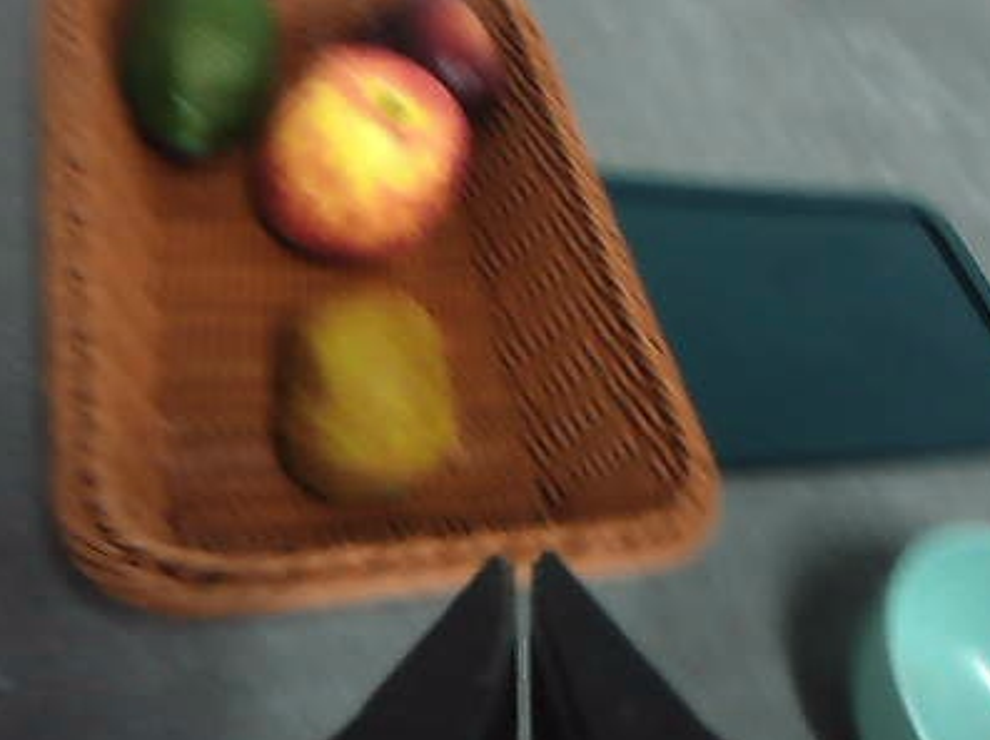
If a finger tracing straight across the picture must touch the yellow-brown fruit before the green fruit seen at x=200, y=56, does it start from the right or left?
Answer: Right.
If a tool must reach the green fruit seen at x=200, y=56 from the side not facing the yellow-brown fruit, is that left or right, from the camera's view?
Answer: Left.
